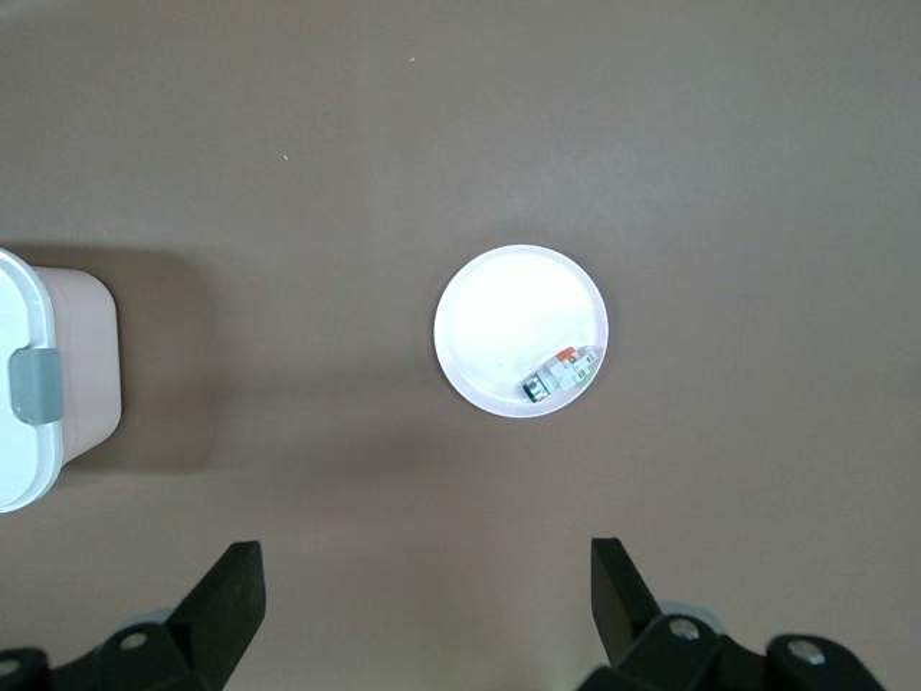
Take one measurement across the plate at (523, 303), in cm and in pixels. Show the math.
Physical size ≈ 18.6 cm
Edge pixels: (433, 331), (608, 331)
Size in the image = 608 - 433 = 175 px
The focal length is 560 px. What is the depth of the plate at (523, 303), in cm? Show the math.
Depth = focal length · physical size / size in the image = 560 · 18.6 / 175 = 59.5 cm
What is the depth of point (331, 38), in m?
0.57
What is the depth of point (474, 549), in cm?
64.3
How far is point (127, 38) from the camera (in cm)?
58.0
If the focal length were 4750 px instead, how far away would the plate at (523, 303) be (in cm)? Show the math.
Depth = focal length · physical size / size in the image = 4750 · 18.6 / 175 = 504.9 cm
